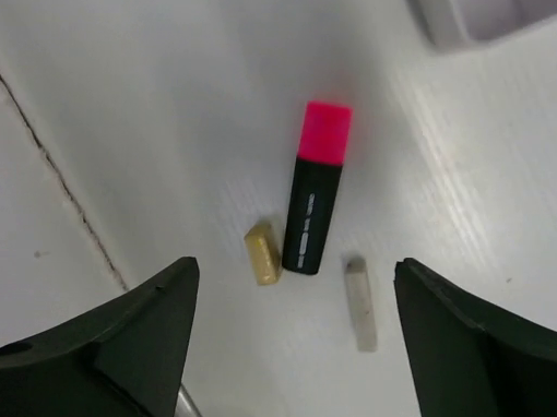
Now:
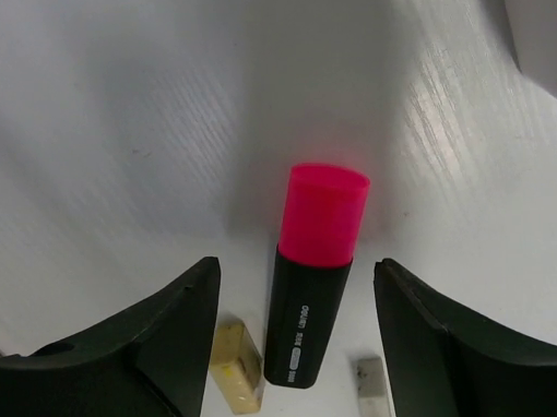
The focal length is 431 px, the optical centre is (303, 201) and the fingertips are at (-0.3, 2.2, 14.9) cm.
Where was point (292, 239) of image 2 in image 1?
[306, 144]
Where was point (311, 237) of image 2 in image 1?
[318, 141]
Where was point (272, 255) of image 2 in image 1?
[293, 167]
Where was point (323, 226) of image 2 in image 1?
[325, 133]
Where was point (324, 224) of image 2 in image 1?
[326, 131]
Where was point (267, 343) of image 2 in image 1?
[285, 239]
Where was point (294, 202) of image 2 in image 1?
[309, 119]
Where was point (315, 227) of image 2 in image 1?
[320, 134]
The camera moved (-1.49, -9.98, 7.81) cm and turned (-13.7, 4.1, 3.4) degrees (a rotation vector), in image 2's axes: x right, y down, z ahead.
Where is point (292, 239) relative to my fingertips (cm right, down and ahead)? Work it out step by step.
Same point in image 1: (306, 144)
Lens distortion: small
Corrected for the turn = (306, 144) rotated by (13.7, -4.1, -3.4) degrees = (267, 34)
Shift in y = 34 - 239 = -205 px
Pixels from centre = 34 - 201 = -167 px
Depth = (focal length * move down - pixels from centre * move ahead) / shift = (431 * (-9.98) - (-167) * 7.81) / (-205) = (-4301.38 - (-1304.27)) / (-205) = -2997.11 / (-205) = 14.6 cm
Right of the camera = (x - centre x) * depth / focal length = (292 - 303) * 14.6 / 431 = -0.4 cm
Down from the camera = (y - centre y) * depth / focal length = (239 - 201) * 14.6 / 431 = 1.3 cm
From the fingertips = (right, down, depth) - fingertips = (-0.4, 1.3, 14.6) - (-0.3, 2.2, 14.9) = (-0.1, -0.9, -0.3) cm
Between the fingers? yes
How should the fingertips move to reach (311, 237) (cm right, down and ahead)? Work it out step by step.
Same point in image 1: (318, 141)
Lens distortion: small
Corrected for the turn = (318, 141) rotated by (13.7, -4.1, -3.4) degrees = (280, 30)
Shift in y = 30 - 237 = -207 px
Pixels from centre = 30 - 201 = -171 px
Depth = (focal length * move down - pixels from centre * move ahead) / shift = (431 * (-9.98) - (-171) * 7.81) / (-207) = (-4301.38 - (-1335.51)) / (-207) = -2965.87 / (-207) = 14.3 cm
Right of the camera = (x - centre x) * depth / focal length = (311 - 303) * 14.3 / 431 = 0.3 cm
Down from the camera = (y - centre y) * depth / focal length = (237 - 201) * 14.3 / 431 = 1.2 cm
From the fingertips = (right, down, depth) - fingertips = (0.3, 1.2, 14.3) - (-0.3, 2.2, 14.9) = (0.6, -1.0, -0.6) cm
Between the fingers? maybe
